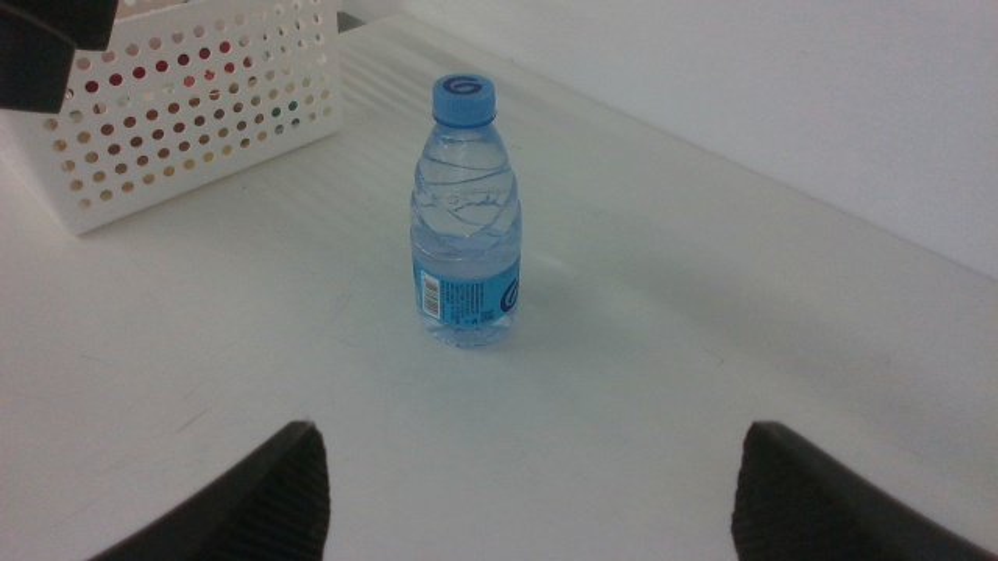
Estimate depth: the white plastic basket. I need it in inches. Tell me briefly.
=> I'd say 20 inches.
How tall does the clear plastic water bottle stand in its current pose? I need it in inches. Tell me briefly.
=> Its top is 7 inches up.
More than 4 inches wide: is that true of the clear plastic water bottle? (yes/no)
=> no
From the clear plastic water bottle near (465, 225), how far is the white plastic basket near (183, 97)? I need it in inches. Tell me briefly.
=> I get 11 inches.
